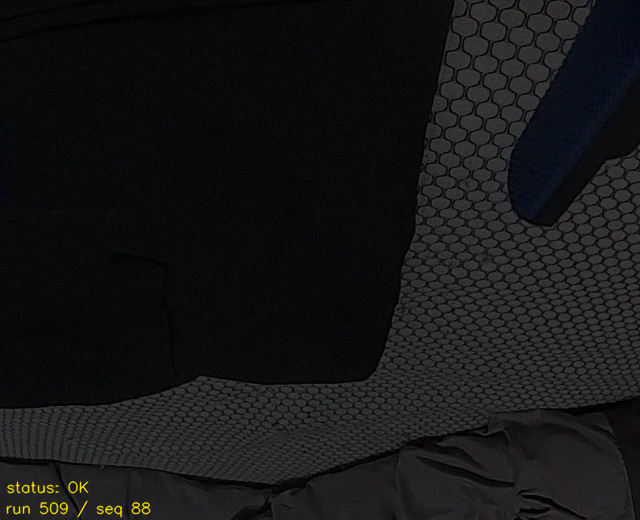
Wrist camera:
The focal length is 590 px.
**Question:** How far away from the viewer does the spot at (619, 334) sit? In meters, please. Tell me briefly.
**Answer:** Around 0.412 m.

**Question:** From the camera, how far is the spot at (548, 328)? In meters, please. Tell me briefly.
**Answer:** Somewhere near 0.401 m.

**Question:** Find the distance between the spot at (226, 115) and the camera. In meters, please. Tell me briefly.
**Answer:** About 0.235 m from the camera.

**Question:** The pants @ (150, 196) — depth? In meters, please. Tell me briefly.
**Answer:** 0.268 m, roughly.

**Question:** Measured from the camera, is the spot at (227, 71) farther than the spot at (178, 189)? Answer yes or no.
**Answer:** no

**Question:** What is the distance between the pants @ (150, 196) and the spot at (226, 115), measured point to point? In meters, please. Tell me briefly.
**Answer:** My estimate is 0.059 m.

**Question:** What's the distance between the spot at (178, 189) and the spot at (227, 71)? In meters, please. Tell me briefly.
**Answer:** It's about 0.069 m.

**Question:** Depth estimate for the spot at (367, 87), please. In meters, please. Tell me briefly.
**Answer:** The depth is 0.220 m.

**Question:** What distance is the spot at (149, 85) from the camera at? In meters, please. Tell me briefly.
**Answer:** Estimated at 0.220 m.

